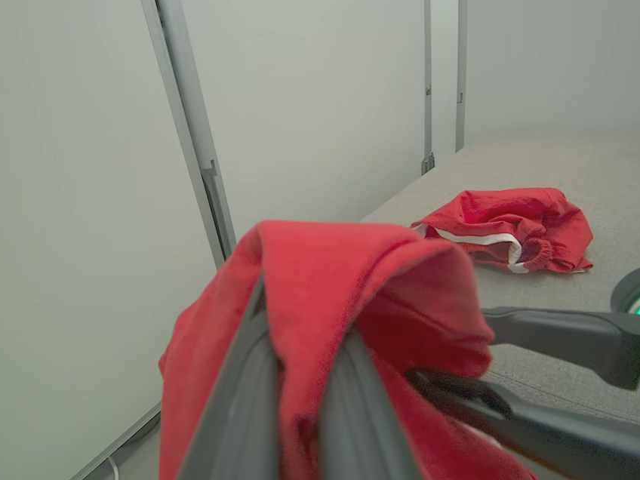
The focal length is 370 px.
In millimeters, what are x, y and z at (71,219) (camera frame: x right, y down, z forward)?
(-390, -32, 557)

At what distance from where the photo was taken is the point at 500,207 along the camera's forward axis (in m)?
0.50

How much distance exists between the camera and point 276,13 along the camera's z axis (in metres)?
0.81

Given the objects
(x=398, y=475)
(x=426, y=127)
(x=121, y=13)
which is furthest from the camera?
(x=426, y=127)

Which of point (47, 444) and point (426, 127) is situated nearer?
point (47, 444)

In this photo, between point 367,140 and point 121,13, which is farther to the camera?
point 367,140

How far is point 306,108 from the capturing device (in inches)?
37.35

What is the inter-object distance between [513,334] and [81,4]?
2.253ft

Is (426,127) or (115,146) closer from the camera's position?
(115,146)

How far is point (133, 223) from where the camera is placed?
642mm

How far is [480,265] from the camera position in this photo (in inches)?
20.61

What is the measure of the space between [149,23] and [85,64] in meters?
0.14

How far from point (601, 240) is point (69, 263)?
808mm

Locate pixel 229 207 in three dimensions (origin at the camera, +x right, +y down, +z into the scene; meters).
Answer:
(-0.202, -0.073, 0.816)

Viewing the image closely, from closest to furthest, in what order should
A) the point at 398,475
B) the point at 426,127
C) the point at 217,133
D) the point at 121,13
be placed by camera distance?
the point at 398,475 < the point at 121,13 < the point at 217,133 < the point at 426,127

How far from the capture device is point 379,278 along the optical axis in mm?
82

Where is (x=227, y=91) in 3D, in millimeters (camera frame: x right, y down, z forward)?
(-190, -308, 751)

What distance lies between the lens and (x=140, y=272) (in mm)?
667

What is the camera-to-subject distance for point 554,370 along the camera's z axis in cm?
38.1

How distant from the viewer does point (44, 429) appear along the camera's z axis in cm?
57.0

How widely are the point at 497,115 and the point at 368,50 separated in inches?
23.38

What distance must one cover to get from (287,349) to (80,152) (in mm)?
624

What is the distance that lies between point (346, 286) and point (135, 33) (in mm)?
695
